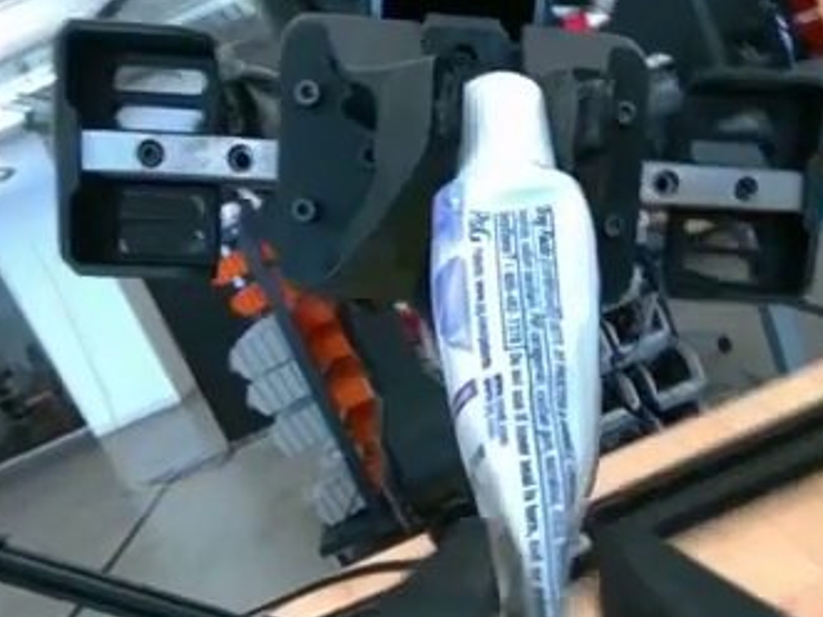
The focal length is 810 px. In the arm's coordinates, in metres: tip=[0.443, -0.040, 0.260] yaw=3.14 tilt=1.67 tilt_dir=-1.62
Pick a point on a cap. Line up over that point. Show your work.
Cap: at (508, 125)
Going straight down, the gripper lands at: (543, 550)
Offset right in the picture: about 0.018 m, ignoring height (the point only appears left of the landing spot because of the viewpoint)
Offset up in the picture: about 0.018 m
Picture right, in the arm's axes = (cos(yaw), sin(yaw)) = (cos(3.14), sin(3.14)) = (-1.000, 0.002)
Picture up, in the arm's axes = (-sin(yaw), cos(yaw)) = (-0.002, -1.000)
Move = offset right * picture right + offset up * picture up = 0.018 * (-1.000, 0.002) + 0.018 * (-0.002, -1.000) = (-0.018, -0.018) m
Goal = tip + move = (0.443, -0.040) + (-0.018, -0.018) = (0.425, -0.058) m
Length of the move = sqrt((-0.018)^2 + (-0.018)^2) = 0.025 m
Lined up to begin with (within 0.02 m)? 0.025 >= 0.02, so no
